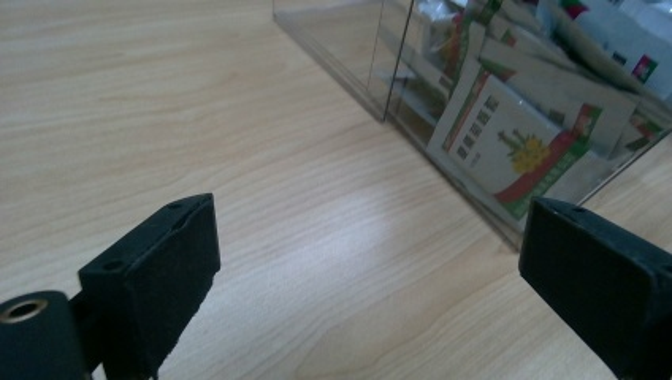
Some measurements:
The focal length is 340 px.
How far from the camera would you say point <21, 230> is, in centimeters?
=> 16.9 centimeters.
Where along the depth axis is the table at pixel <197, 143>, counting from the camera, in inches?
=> 8.7 inches.
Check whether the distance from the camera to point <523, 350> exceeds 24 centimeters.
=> No.
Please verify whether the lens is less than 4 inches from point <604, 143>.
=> No.
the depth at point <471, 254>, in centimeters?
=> 19.0 centimeters.
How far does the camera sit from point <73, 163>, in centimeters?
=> 19.9 centimeters.
